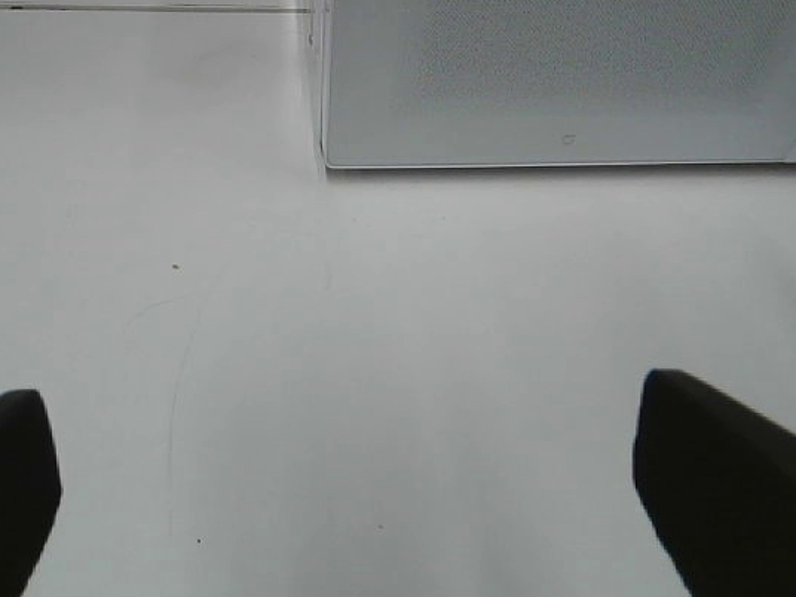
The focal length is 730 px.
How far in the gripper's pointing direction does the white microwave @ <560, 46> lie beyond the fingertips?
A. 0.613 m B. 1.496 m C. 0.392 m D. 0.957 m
C
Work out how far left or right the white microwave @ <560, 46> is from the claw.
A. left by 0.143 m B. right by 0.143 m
B
